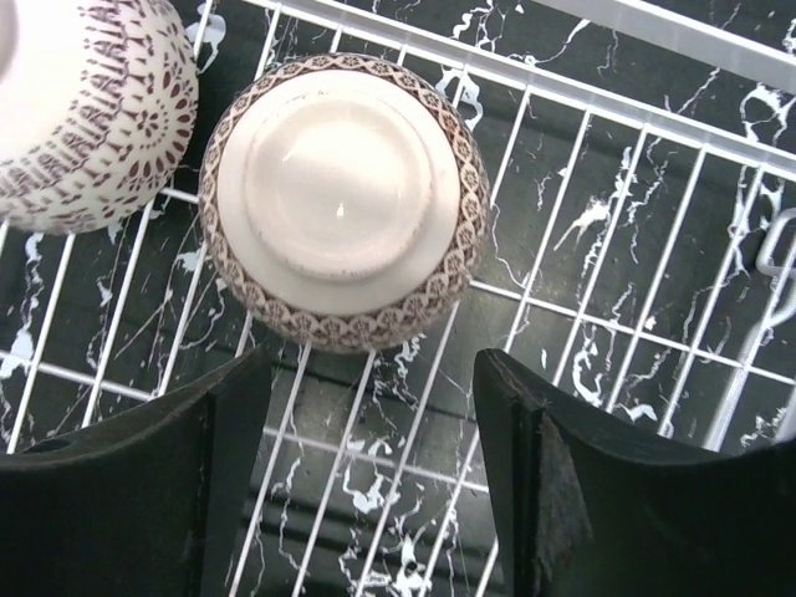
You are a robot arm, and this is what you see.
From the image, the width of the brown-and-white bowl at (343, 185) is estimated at 9.4 cm.
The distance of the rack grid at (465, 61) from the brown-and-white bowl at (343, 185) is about 9.2 cm.
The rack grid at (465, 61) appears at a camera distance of 19.3 cm.
